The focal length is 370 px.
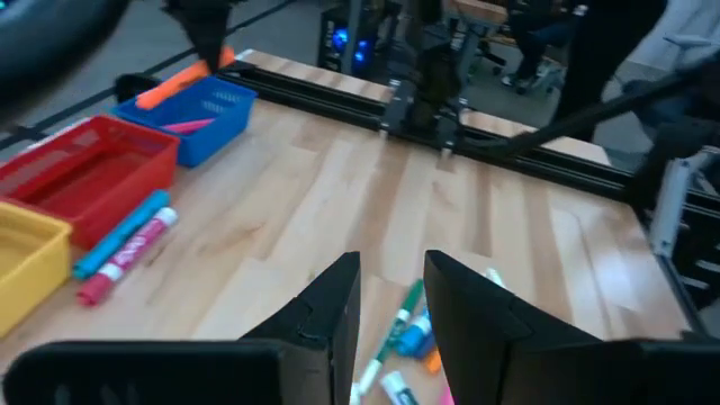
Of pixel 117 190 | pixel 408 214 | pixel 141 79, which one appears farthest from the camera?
pixel 141 79

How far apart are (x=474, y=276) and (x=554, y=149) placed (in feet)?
2.166

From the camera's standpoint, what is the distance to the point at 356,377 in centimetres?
30.9

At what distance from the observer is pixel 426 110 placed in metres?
0.577

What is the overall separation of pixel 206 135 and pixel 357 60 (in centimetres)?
201.9

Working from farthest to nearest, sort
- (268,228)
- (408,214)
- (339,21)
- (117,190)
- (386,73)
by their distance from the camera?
1. (386,73)
2. (339,21)
3. (408,214)
4. (268,228)
5. (117,190)

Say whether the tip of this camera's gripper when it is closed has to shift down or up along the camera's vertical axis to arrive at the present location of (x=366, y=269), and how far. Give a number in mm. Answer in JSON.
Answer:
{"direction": "down", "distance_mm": 50}

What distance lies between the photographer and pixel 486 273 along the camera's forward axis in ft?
1.371

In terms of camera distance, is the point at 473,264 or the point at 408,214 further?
the point at 408,214

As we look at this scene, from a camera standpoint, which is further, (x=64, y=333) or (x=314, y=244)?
(x=314, y=244)

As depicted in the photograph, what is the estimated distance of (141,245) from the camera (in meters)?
0.354

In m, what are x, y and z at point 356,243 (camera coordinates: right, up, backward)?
(-0.007, -0.044, -0.424)

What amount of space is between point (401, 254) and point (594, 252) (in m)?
0.272

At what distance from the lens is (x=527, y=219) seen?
511 millimetres

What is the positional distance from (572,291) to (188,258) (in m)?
0.428

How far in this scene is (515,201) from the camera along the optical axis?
53.9 cm

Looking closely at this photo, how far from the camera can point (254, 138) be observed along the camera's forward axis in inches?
21.55

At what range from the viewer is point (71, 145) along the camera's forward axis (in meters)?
0.405

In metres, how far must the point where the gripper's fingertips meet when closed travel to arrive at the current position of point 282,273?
0.285

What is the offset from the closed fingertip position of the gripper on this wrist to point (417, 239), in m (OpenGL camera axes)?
(0.058, -0.021, -0.336)

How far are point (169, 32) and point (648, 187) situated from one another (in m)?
3.469

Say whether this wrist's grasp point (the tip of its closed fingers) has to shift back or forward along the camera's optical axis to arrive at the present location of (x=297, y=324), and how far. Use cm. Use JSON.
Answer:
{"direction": "back", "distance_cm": 4.6}

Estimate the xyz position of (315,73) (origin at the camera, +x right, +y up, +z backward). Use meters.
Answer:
(-0.097, 0.273, -0.752)

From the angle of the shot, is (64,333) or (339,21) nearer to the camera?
(64,333)

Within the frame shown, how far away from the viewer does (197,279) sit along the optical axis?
0.354 meters

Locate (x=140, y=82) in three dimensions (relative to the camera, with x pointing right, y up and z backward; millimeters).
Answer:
(-328, 182, -533)

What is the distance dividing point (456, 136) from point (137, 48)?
292.9 centimetres
